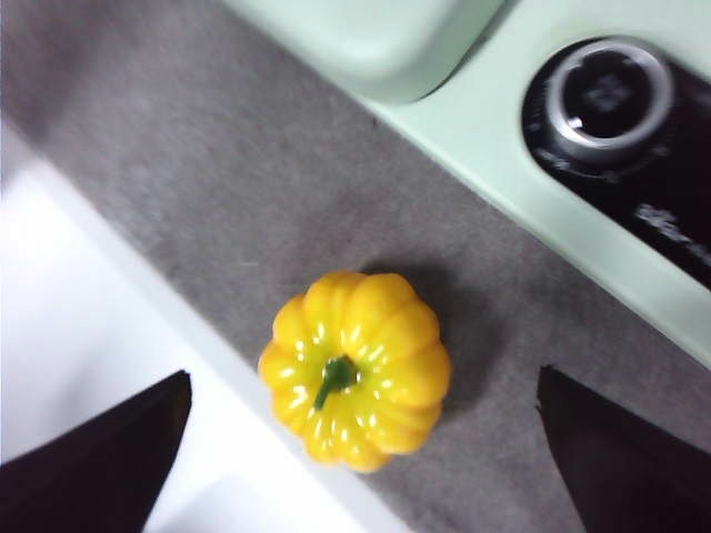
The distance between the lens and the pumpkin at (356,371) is 8 inches.
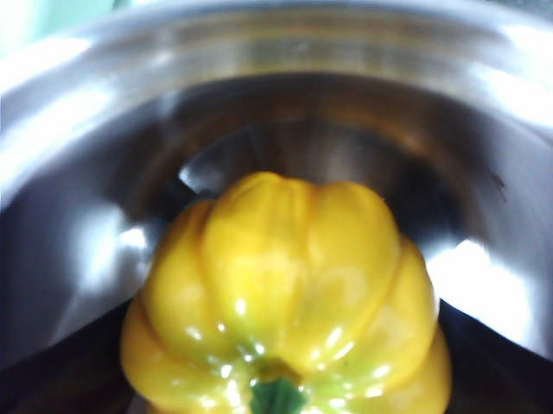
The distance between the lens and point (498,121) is 4 inches.
